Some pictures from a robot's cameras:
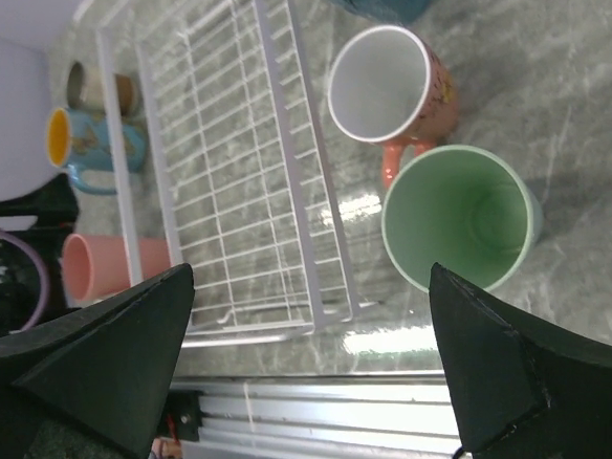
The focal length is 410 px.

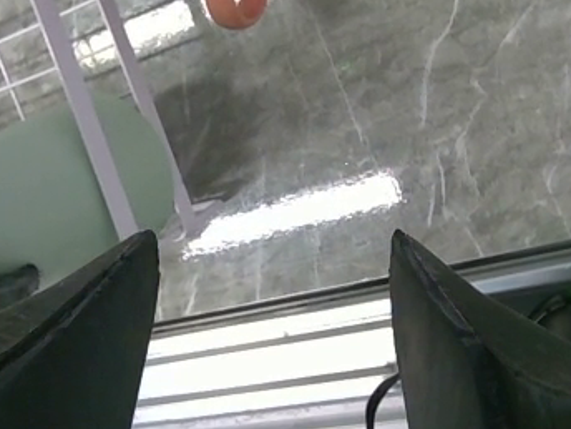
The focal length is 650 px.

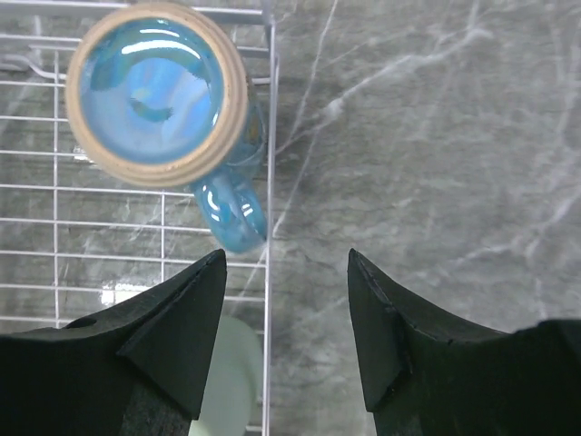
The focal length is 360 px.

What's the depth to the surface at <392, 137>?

31.4cm.

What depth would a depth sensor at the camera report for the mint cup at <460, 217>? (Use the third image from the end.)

32.9cm.

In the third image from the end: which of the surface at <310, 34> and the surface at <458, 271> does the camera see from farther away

The surface at <310, 34>.

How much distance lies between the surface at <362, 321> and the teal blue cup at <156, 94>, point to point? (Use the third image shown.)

12.6cm.

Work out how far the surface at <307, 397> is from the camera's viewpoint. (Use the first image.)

46.7cm.

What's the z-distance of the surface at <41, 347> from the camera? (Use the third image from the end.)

7.8cm.

